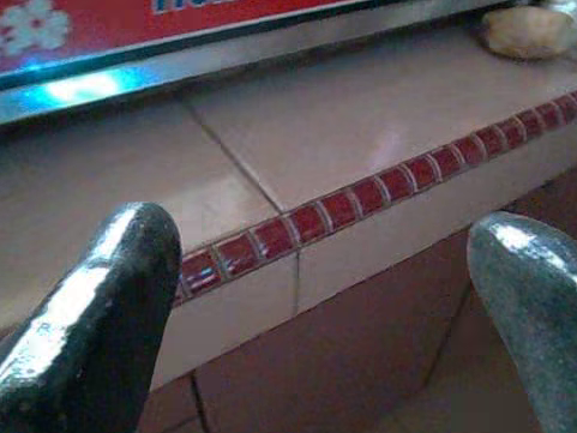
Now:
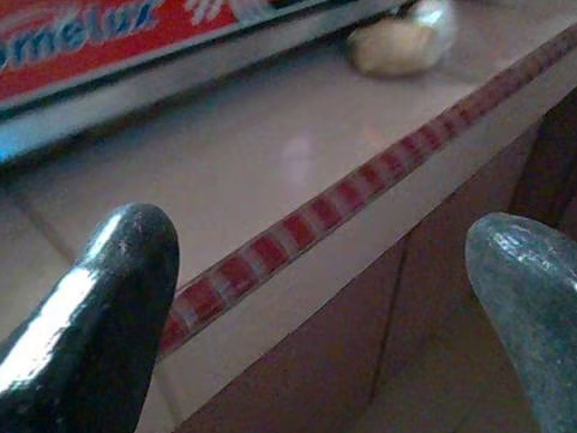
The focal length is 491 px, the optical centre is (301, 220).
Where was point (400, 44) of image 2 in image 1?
[533, 28]
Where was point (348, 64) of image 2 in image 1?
[481, 41]
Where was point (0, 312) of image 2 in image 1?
[181, 193]
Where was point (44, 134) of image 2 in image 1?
[226, 61]
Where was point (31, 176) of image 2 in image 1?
[202, 98]
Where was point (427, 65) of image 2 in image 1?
[556, 51]
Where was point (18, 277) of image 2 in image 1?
[194, 170]
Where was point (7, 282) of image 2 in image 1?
[186, 173]
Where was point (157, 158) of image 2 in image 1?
[305, 98]
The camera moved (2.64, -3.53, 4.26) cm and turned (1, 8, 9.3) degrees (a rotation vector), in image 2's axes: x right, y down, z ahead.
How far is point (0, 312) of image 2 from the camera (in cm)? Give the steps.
Match in image 1: (181, 193)
Lens distortion: small
With the camera's turn undone = (181, 193) rotated by (-1, -8, -9.3) degrees = (103, 227)
Disparity in x = 103 − 0 = 103 px
Pixels from centre = 103 − 301 = -198 px
Depth = (focal length × move right − pixels from centre × move ahead) / disparity = (491 × 2.64 − (-198) × 4.26) / 103 = (1296.24 − (-843.48)) / 103 = 2139.72 / 103 = 20.8 cm
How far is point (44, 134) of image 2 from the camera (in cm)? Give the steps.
Match in image 1: (226, 61)
Lens distortion: small
With the camera's turn undone = (226, 61) rotated by (-1, -8, -9.3) degrees = (130, 85)
Disparity in x = 130 − 44 = 86 px
Pixels from centre = 130 − 301 = -171 px
Depth = (focal length × move right − pixels from centre × move ahead) / disparity = (491 × 2.64 − (-171) × 4.26) / 86 = (1296.24 − (-728.46)) / 86 = 2024.7 / 86 = 23.5 cm
